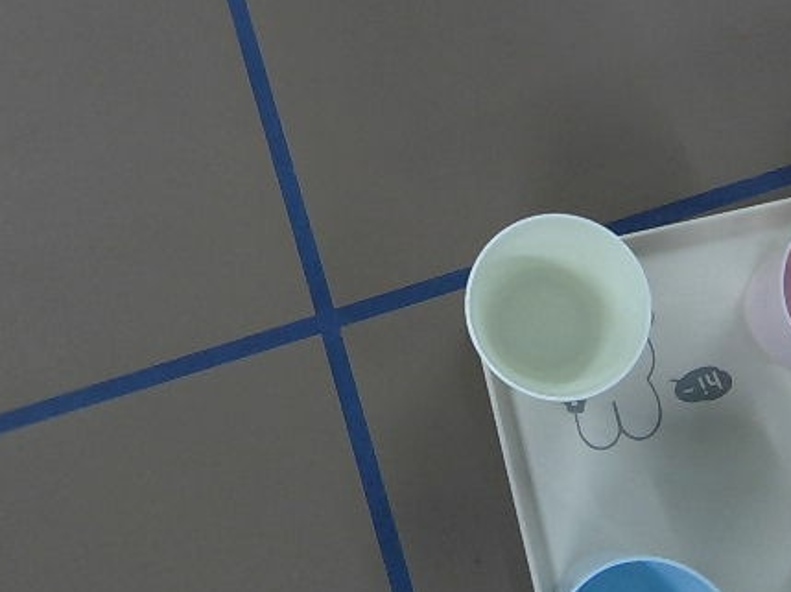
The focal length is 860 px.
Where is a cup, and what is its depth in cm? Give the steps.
Location: (557, 292)
Edges: (465, 307), (649, 307)
Span in the image = 649 - 465 = 184 px
Physical span ~ 8.4 cm
Depth = focal length * physical span / span in the image = 860 * 8.4 / 184 = 39.3 cm
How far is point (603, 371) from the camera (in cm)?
39.7
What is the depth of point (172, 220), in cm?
43.0
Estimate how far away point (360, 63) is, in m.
0.45
